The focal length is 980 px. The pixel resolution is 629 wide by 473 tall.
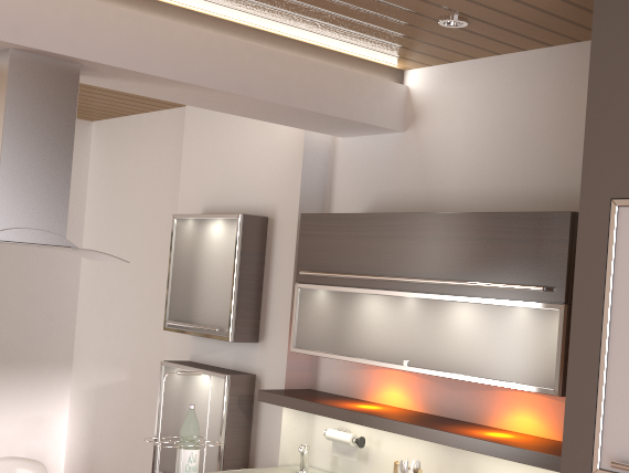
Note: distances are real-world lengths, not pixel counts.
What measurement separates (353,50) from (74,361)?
3.38 m

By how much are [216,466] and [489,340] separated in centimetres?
173

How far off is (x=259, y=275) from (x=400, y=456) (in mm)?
1119

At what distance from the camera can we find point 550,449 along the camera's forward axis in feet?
10.7

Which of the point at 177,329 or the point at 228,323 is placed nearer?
the point at 228,323

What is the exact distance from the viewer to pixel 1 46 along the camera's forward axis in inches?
125

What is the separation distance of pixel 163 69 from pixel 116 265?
282 centimetres

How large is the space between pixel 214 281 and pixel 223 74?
1344 mm

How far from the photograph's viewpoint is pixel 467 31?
355cm

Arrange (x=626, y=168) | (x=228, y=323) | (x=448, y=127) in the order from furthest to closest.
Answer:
(x=228, y=323)
(x=448, y=127)
(x=626, y=168)

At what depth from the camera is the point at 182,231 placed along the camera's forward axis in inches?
195

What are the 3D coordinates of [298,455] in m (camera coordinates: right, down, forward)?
(-0.07, 1.02, 4.52)

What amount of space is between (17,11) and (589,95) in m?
1.78

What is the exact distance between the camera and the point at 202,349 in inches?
197

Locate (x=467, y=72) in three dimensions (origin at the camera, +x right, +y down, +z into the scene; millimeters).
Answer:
(620, -664, 3976)

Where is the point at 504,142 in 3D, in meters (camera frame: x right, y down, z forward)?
(0.74, -0.37, 3.79)

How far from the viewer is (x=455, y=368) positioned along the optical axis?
3.47 meters

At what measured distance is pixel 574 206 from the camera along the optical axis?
352cm

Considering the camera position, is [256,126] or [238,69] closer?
[238,69]

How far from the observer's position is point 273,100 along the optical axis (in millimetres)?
3773

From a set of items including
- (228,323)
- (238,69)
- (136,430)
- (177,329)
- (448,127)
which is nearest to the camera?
(238,69)

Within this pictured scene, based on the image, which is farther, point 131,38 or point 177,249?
point 177,249

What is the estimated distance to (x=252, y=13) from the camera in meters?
3.55
